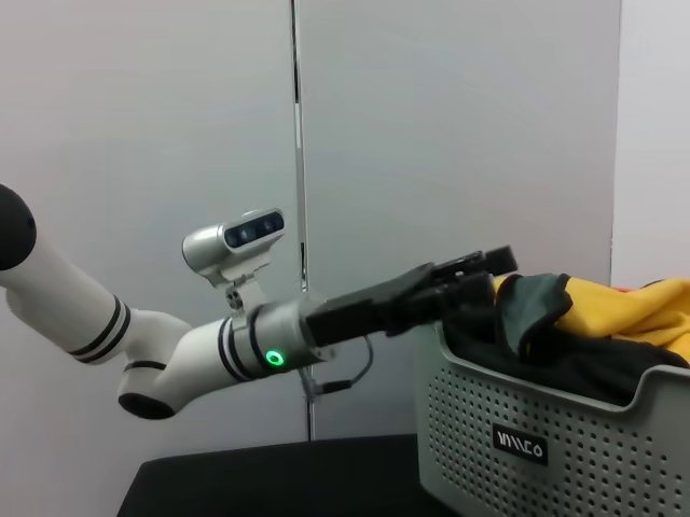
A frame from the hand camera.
Of the spot at pixel x=469, y=52 and the small black label seen at x=520, y=443, the camera is farther from the spot at pixel x=469, y=52.
Comparing how far the spot at pixel x=59, y=243 and the towel seen at x=528, y=302 are from the camera, the farther is the spot at pixel x=59, y=243.
The distance from the camera to the spot at pixel x=427, y=437 comes out to 24.5 in.
The z-distance from the camera to the spot at pixel x=16, y=169 is 26.1 in.
The direct distance between the small black label seen at x=520, y=443 and the spot at pixel x=234, y=211 works out to 15.0 in.
